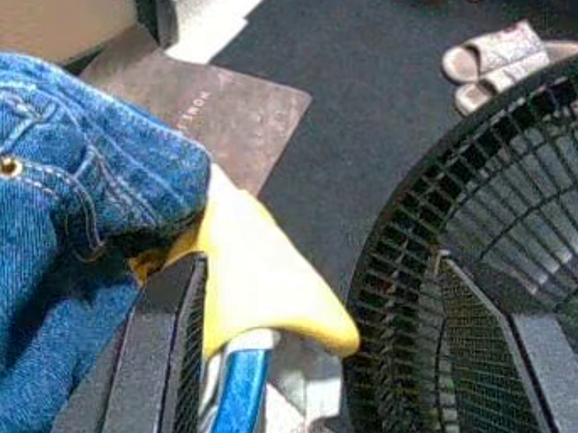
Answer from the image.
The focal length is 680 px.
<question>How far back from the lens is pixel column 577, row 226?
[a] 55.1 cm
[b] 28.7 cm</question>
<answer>[b]</answer>
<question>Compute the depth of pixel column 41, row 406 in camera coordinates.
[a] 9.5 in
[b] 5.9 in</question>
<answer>[b]</answer>
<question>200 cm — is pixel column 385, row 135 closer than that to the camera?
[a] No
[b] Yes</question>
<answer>[b]</answer>
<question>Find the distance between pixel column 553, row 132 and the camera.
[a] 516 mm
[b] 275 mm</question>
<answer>[b]</answer>
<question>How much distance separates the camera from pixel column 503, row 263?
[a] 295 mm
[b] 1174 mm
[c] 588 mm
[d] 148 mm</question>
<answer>[a]</answer>
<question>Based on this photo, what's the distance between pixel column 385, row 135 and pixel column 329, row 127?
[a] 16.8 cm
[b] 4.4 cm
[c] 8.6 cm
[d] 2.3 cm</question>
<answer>[c]</answer>
